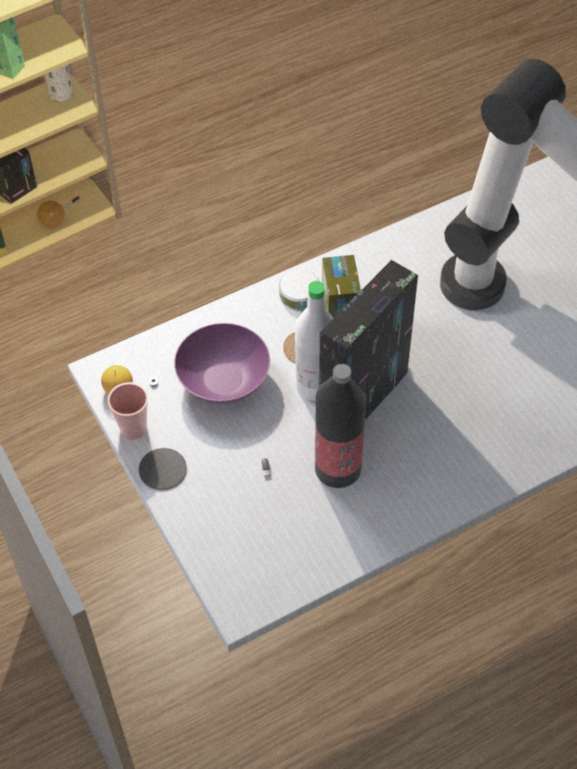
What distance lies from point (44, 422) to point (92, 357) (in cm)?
101.1

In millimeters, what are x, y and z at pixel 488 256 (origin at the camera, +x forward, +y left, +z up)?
(2525, -385, 246)

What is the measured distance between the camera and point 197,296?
382.6 cm

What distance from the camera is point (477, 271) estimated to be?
2615mm

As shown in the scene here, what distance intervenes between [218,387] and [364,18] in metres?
2.368

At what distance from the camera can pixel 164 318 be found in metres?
3.781

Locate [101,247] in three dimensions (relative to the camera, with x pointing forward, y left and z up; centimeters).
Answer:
(393.8, 56.2, 41.1)

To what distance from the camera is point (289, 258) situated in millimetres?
3906

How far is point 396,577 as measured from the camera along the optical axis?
3.300m

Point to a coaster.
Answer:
(162,468)

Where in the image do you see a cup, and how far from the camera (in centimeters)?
(129, 409), 251.0 centimeters

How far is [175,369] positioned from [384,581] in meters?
1.038

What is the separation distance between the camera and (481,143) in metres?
4.175

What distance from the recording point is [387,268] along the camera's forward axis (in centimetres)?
234.7

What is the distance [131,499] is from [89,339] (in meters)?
0.551

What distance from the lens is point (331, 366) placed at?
2319 mm

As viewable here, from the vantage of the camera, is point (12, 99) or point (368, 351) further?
point (12, 99)

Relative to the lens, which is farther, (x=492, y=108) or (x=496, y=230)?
(x=496, y=230)

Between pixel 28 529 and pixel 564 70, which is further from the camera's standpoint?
pixel 564 70
